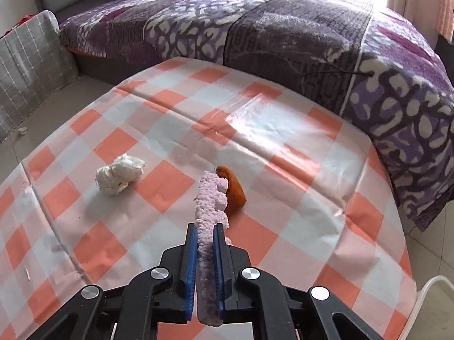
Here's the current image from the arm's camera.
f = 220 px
Input: the crumpled white tissue at (118, 177), width
I need it in m. Just the number.
Output: 0.034
Input: Calculate the distance from the purple quilt at (279, 27) to the crumpled white tissue at (118, 177). I need it in m. Just the number.
Output: 0.386
Input: How far off is the crumpled white tissue at (118, 177) from whoever took this picture, in m? Just the number.
Output: 0.245
